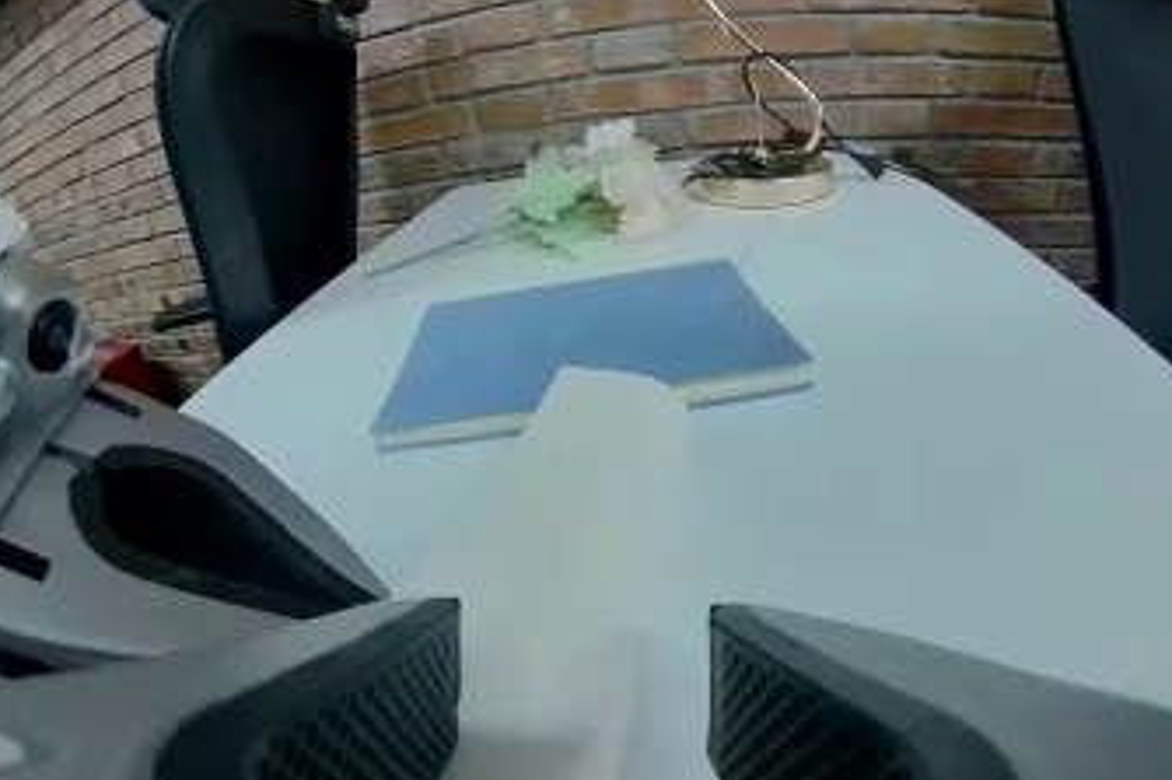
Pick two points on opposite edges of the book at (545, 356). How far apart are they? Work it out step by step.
Physical span ≈ 20.9 cm
Edge pixels: (396, 379), (777, 323)
Apparent span = √((777 − 396)² + (379 − 323)²) = 385 px
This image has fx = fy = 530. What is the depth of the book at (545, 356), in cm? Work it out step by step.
Depth = focal length × physical span ÷ apparent span = 530 × 20.9 ÷ 385 = 28.8 cm
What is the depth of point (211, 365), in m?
1.10
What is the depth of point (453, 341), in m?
0.31
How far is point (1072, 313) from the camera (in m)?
0.25
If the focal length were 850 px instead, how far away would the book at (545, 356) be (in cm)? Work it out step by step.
Depth = focal length × physical span ÷ apparent span = 850 × 20.9 ÷ 385 = 46.1 cm
